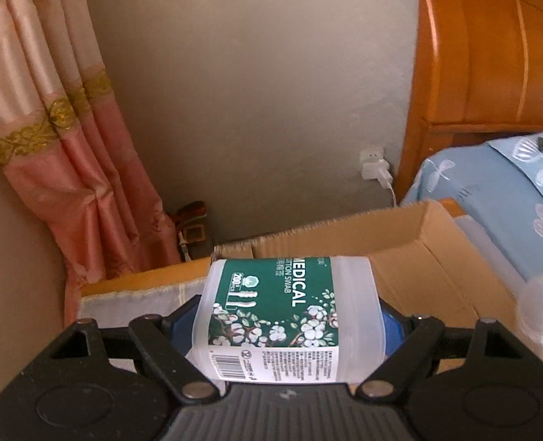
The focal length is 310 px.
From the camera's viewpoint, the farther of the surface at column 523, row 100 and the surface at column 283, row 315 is the surface at column 523, row 100.
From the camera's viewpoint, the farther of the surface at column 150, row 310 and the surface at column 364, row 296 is the surface at column 150, row 310.
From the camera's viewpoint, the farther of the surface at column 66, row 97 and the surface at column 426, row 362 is the surface at column 66, row 97.
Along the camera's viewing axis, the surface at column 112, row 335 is 84 mm out.
